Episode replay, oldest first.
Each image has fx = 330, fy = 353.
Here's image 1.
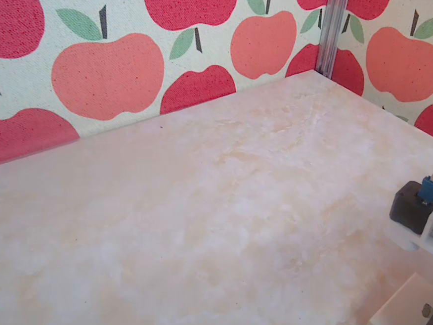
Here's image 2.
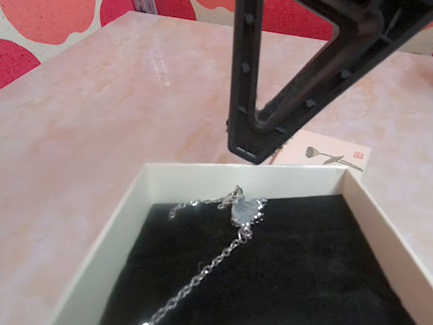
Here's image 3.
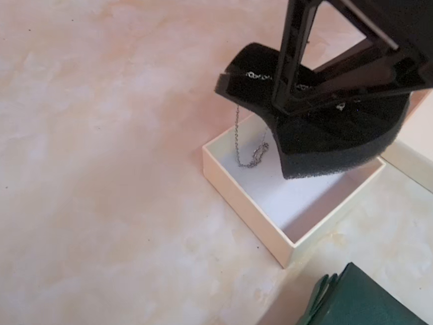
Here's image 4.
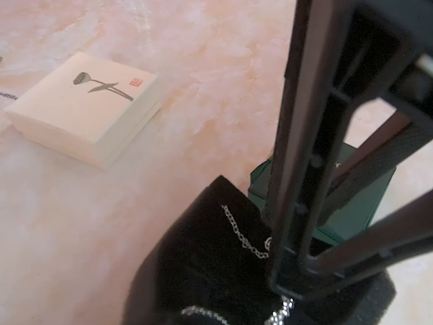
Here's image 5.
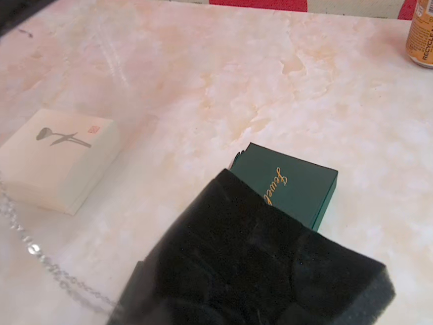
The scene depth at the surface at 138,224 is 293 millimeters.
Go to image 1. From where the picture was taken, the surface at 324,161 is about 544 millimeters away.
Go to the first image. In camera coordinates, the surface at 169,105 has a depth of 690 millimeters.
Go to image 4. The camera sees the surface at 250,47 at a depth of 399 millimeters.
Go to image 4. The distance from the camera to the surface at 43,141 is 305 millimeters.
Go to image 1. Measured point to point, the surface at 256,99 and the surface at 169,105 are 178 millimeters apart.
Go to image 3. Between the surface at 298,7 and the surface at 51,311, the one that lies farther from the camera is the surface at 51,311.
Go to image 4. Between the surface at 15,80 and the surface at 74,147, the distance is 151 millimeters.
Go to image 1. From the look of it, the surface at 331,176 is 515 millimeters from the camera.
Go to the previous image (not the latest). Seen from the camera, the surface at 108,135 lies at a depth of 275 millimeters.
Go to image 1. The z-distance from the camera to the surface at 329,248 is 406 millimeters.
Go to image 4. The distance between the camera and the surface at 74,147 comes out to 285 millimeters.
